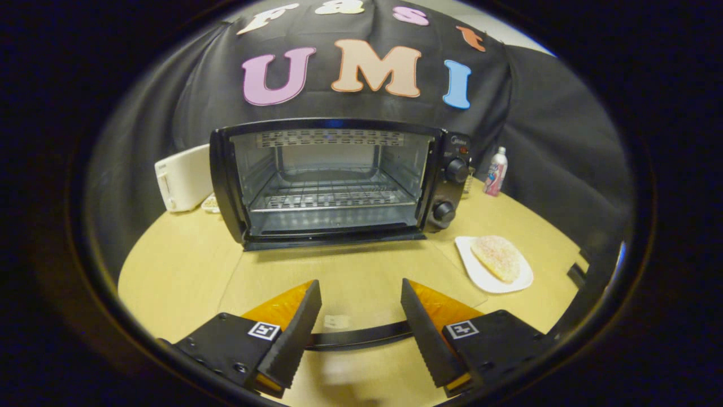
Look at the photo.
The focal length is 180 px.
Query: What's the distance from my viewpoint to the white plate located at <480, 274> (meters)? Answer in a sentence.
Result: In this image, the depth of the white plate located at <480, 274> is roughly 0.220 meters.
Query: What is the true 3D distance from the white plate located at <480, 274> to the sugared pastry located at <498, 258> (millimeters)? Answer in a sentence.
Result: distance from the white plate located at <480, 274> to the sugared pastry located at <498, 258> is roughly 60 millimeters
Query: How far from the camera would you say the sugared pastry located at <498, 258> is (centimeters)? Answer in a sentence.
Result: From the viewpoint of this photo, the sugared pastry located at <498, 258> is 24.3 centimeters away.
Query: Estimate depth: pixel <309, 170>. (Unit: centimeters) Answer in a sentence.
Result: The camera sees pixel <309, 170> at a depth of 40.4 centimeters.
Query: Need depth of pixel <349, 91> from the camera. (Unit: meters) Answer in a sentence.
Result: Pixel <349, 91> has a depth from the camera of 0.543 meters.
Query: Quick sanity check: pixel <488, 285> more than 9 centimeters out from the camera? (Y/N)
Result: Y
